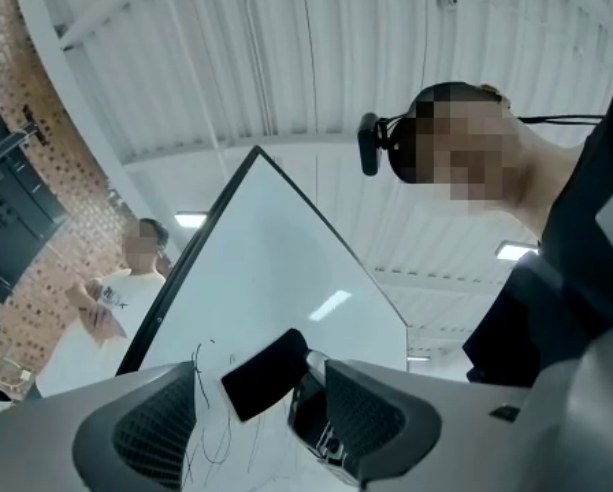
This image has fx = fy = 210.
Work out how far the surface at (359,254) is from the camera's viewpoint.
A. 1.08 m B. 2.65 m C. 1.69 m D. 4.15 m
B
Now determine: the surface at (162,215) or the eraser at (264,376), which is farther from the camera?
A. the eraser at (264,376) B. the surface at (162,215)
B
What's the length of the vector from the eraser at (264,376) to the surface at (282,443)?
A. 0.24 m B. 0.47 m
A
Report the point-to-point distance between the surface at (162,215) and the surface at (181,181).
A. 0.26 m B. 0.46 m C. 0.15 m D. 0.81 m
D
What depth does the camera see the surface at (177,350) at?
A. 0.20 m B. 0.35 m
A
Looking at this photo, is the surface at (282,443) farther from the camera than the surface at (411,303)?
A. No B. Yes
A
Depth estimate for the surface at (181,181), please.
A. 1.99 m B. 0.87 m C. 1.31 m
A
Report the depth value at the surface at (108,166).
A. 1.52 m B. 0.79 m
A
